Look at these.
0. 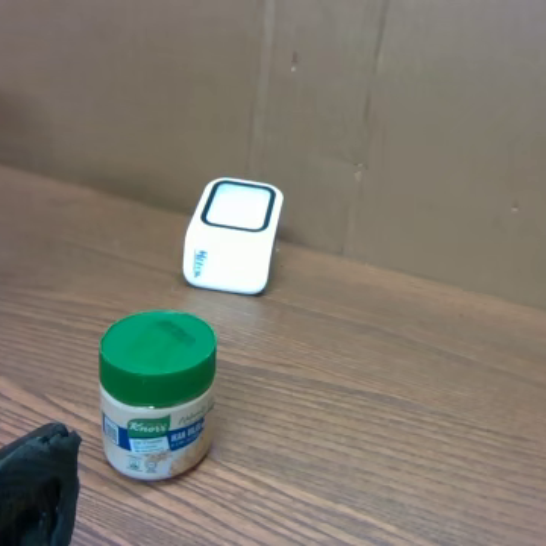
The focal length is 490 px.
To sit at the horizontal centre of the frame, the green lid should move right.
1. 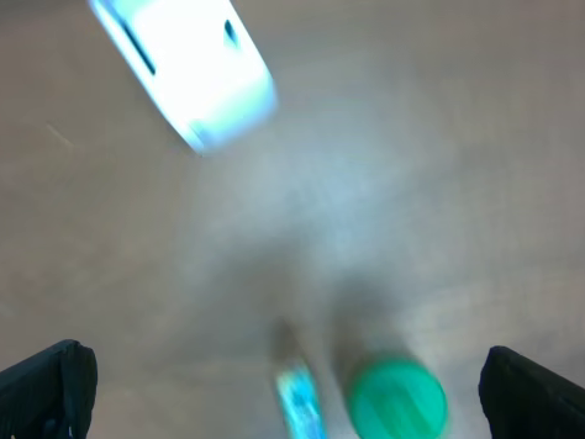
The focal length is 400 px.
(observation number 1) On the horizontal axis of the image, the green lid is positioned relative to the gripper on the right.
